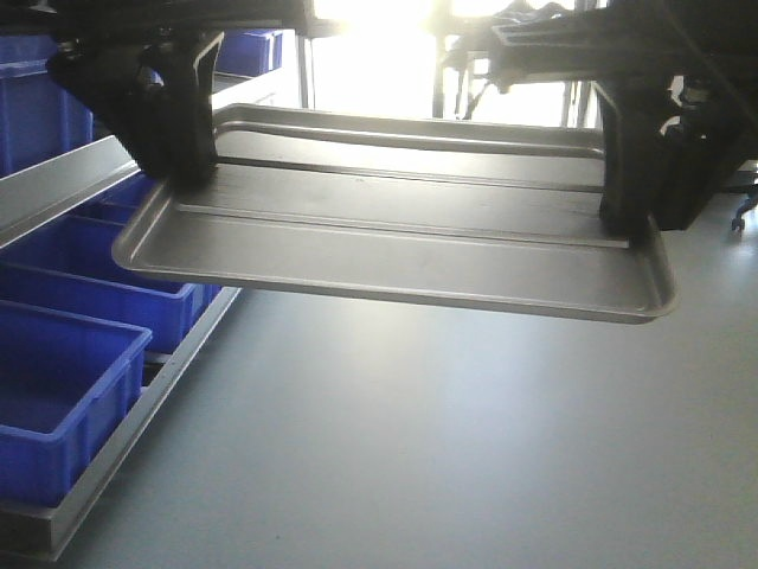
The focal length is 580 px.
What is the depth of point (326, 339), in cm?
194.9
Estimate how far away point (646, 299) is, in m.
0.244
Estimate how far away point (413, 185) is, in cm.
31.0
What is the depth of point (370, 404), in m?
1.612
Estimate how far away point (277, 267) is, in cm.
25.9
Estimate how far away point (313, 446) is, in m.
1.471
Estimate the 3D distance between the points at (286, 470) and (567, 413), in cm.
74.7
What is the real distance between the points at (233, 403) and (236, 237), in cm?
145.8
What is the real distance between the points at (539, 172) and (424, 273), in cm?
10.5
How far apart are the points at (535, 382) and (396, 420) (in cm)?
43.7
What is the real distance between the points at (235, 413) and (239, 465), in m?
0.204
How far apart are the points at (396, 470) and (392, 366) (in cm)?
46.0
